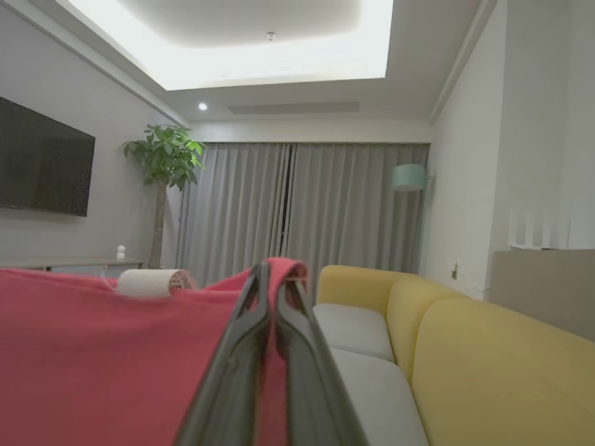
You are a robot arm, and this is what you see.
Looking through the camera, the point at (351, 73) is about 287.1 centimetres away.
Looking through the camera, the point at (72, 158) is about 236.9 centimetres away.
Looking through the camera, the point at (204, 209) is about 396.3 centimetres away.
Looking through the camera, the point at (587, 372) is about 46.2 centimetres away.
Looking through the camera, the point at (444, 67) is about 261.6 centimetres away.
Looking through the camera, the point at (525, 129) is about 153.8 centimetres away.
